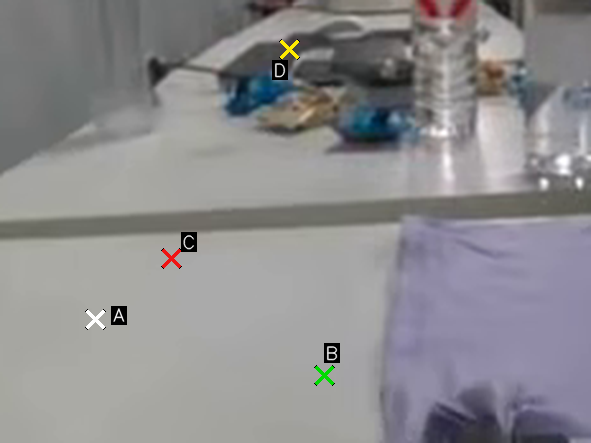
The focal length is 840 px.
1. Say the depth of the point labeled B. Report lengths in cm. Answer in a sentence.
Its depth is about 38 cm.
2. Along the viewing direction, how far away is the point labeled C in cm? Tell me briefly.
Close to 54 cm.
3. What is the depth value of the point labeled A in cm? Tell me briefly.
Around 47 cm.
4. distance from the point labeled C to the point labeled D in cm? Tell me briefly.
Roughly 93 cm.
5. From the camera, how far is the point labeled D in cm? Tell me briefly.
142 cm from the camera.
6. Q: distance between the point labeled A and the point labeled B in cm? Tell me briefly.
Estimated: 15 cm.
